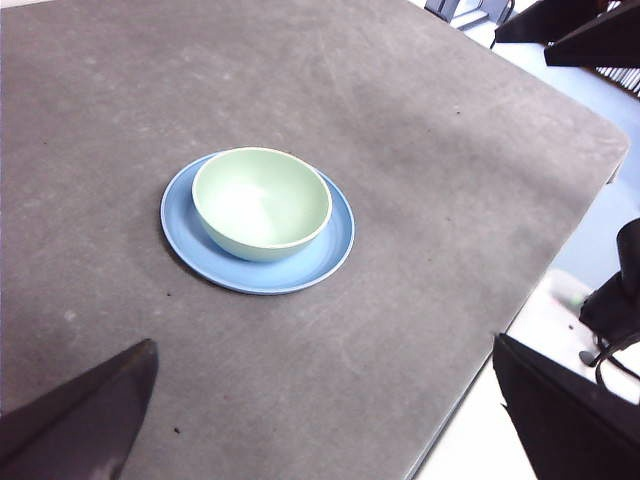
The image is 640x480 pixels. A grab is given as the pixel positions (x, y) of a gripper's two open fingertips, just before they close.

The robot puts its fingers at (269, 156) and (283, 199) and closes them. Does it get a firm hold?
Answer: Yes

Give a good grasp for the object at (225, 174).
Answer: [[277, 242], [283, 278]]

